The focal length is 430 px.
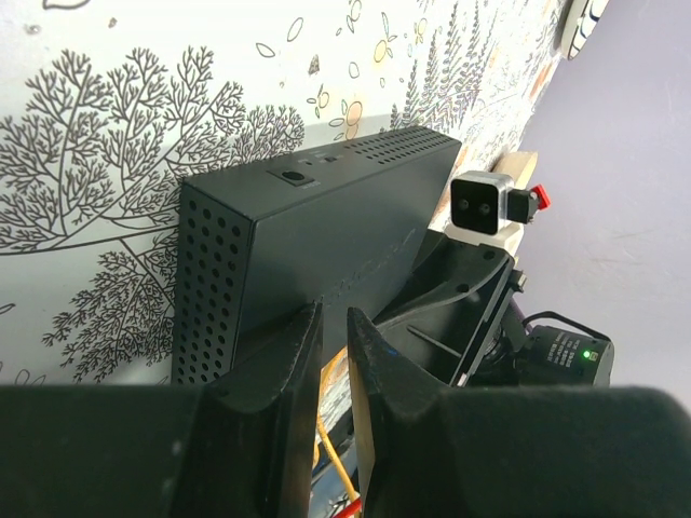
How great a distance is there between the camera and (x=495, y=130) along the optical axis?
1.350 feet

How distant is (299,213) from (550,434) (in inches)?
3.51

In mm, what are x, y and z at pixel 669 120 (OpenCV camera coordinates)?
(439, -188, 551)

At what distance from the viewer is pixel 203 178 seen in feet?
0.352

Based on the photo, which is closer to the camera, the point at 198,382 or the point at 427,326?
the point at 198,382

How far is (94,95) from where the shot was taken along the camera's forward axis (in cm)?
7.7

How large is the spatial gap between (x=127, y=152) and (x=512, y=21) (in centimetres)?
28.9

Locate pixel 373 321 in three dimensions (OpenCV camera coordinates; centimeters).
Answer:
(2.1, 3.3, 24.5)

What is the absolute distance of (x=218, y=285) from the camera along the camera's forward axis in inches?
4.37

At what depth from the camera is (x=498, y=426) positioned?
3.1 cm

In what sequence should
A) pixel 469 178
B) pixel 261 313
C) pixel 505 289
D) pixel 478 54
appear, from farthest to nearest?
pixel 469 178
pixel 505 289
pixel 478 54
pixel 261 313

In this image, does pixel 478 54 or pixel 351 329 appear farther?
pixel 478 54

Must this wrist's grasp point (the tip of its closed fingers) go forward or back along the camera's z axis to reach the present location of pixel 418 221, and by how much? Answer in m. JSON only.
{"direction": "forward", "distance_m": 0.071}

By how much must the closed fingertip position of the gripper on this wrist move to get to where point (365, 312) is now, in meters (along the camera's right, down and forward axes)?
(0.016, 0.007, 0.067)

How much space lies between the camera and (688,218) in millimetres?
577

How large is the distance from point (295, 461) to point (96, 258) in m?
0.062

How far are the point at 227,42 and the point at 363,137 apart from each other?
0.288 ft

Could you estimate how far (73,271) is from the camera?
91mm

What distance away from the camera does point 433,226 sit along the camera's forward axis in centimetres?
37.7

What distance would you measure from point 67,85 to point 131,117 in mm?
14

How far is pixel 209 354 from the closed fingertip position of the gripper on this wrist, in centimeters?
4.5

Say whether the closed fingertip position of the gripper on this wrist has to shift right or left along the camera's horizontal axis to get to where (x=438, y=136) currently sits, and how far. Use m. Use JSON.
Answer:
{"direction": "right", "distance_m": 0.054}

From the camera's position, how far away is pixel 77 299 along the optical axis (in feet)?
0.311

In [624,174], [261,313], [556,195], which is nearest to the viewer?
[261,313]

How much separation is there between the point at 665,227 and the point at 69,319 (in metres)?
0.728

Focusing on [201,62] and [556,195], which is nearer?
[201,62]

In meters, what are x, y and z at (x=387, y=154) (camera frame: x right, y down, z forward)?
(0.020, -0.042, 0.165)
